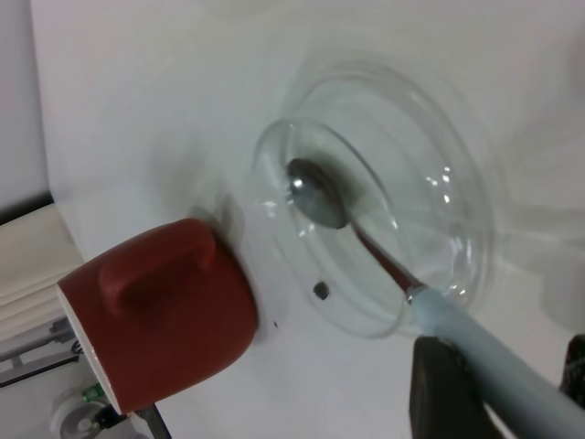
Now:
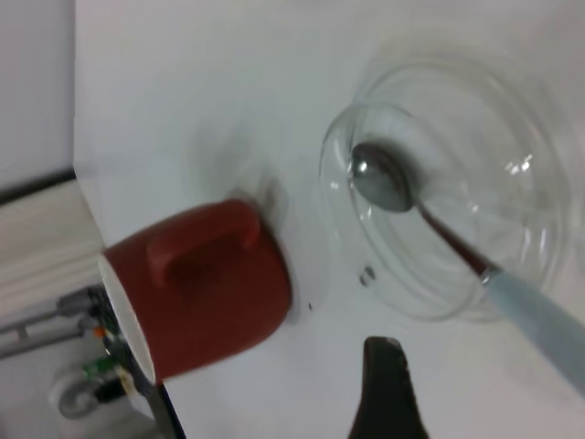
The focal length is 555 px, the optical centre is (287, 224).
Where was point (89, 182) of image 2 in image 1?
[65, 205]
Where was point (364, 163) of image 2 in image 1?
[298, 179]
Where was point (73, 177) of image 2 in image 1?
[51, 202]
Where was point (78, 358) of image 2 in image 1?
[76, 382]
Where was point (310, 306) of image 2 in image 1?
[275, 324]
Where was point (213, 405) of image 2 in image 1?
[201, 425]
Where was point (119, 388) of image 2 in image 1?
hidden
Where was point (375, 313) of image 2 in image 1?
[332, 328]
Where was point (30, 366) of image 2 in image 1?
[29, 394]
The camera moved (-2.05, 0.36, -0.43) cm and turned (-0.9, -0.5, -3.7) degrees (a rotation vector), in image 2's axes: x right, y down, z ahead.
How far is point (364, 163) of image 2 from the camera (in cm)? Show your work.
Same point in image 1: (298, 179)
Lens distortion: small
With the camera's turn undone = (298, 179) rotated by (0.9, 0.5, 3.7) degrees = (306, 171)
Disparity in x = 306 − 364 = -58 px
Pixels from centre = 306 − 287 = 19 px
Depth = (focal length × move right − pixels from centre × move ahead) ÷ disparity = (555 × (-2.05) − 19 × (-0.43)) ÷ (-58) = (-1137.75 − (-8.17)) ÷ (-58) = -1129.58 ÷ (-58) = 19.5 cm
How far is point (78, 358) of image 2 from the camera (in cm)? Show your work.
Same point in image 1: (76, 382)
Lens distortion: small
With the camera's turn undone = (76, 382) rotated by (0.9, 0.5, 3.7) degrees = (73, 358)
Disparity in x = 73 − 78 = -5 px, too small to triangulate
Estimated depth ≈ 306.2 cm
